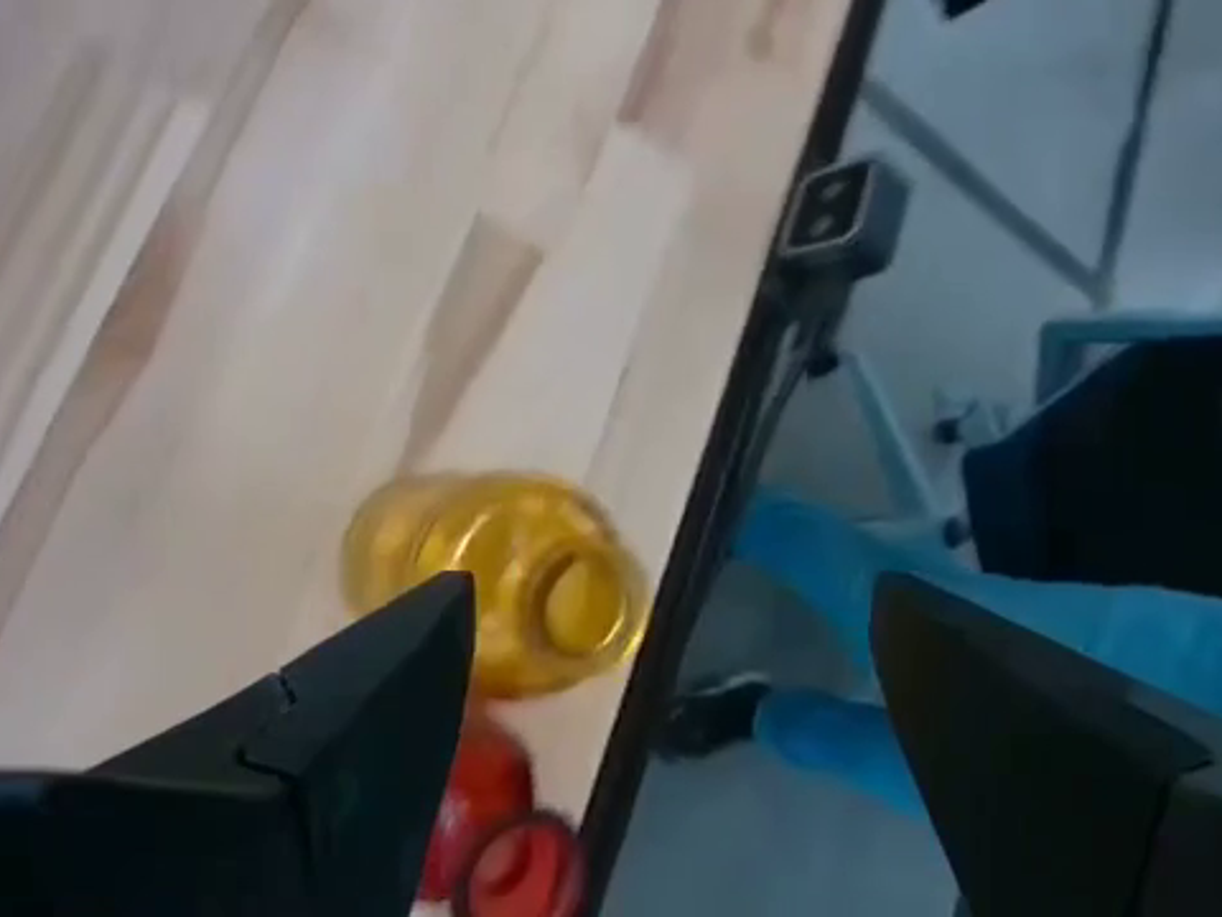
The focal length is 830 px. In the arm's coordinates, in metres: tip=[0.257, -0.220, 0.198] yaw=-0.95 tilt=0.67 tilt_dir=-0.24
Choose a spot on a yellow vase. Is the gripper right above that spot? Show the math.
Yellow vase: at (505, 526)
Going straight down, the gripper lands at: (330, 555)
Offset right in the image ≈ 0.026 m
Offset up in the image ≈ 0.011 m
Image right, in the arm's axes = (cos(yaw), sin(yaw)) = (cos(-0.95), sin(-0.95)) = (0.582, -0.813)
Image up, in the arm's axes = (-sin(yaw), cos(yaw)) = (0.813, 0.582)
Move = offset right × image right + offset up × image up = 0.026 × (0.582, -0.813) + 0.011 × (0.813, 0.582) = (0.024, -0.015) m
Goal = tip + move = (0.257, -0.220) + (0.024, -0.015) = (0.281, -0.235) m
Distance to move = √(0.024² + (-0.015)²) = 0.028 m
Lined up (within 0.02 m)? 0.028 ≥ 0.02, so no
